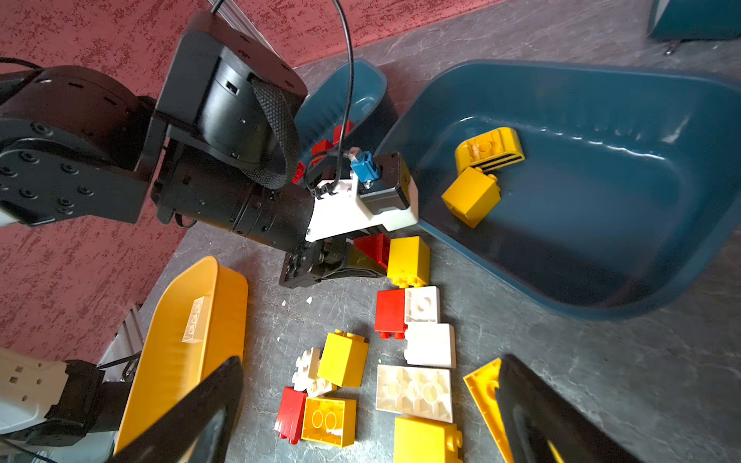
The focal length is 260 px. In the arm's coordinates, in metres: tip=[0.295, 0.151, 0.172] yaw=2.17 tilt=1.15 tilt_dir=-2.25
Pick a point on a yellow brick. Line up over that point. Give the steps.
Yellow brick: at (409, 257)
Going straight down, the gripper lands at: (466, 391)
Offset right in the image: about -0.025 m
Offset up in the image: about 0.105 m
Image right, in the arm's axes = (cos(yaw), sin(yaw)) = (cos(2.17), sin(2.17)) = (-0.564, 0.826)
Image up, in the arm's axes = (-sin(yaw), cos(yaw)) = (-0.826, -0.564)
Move = offset right * image right + offset up * image up = -0.025 * (-0.564, 0.826) + 0.105 * (-0.826, -0.564) = (-0.073, -0.080) m
Target = tip + move = (0.295, 0.151) + (-0.073, -0.080) = (0.222, 0.071) m
Distance to move = sqrt((-0.073)^2 + (-0.080)^2) = 0.108 m
Lined up before the move (within 0.02 m)? 0.108 >= 0.02, so no
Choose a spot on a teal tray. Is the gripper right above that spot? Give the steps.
Teal tray: at (601, 224)
Going straight down, the gripper lands at: (466, 391)
Offset right in the image: about 0.125 m
Offset up in the image: about 0.101 m
Image right, in the arm's axes = (cos(yaw), sin(yaw)) = (cos(2.17), sin(2.17)) = (-0.564, 0.826)
Image up, in the arm's axes = (-sin(yaw), cos(yaw)) = (-0.826, -0.564)
Move = offset right * image right + offset up * image up = 0.125 * (-0.564, 0.826) + 0.101 * (-0.826, -0.564) = (-0.154, 0.046) m
Target = tip + move = (0.295, 0.151) + (-0.154, 0.046) = (0.141, 0.197) m
Distance to move = sqrt((-0.154)^2 + 0.046^2) = 0.161 m
Lined up (within 0.02 m)? 0.161 >= 0.02, so no
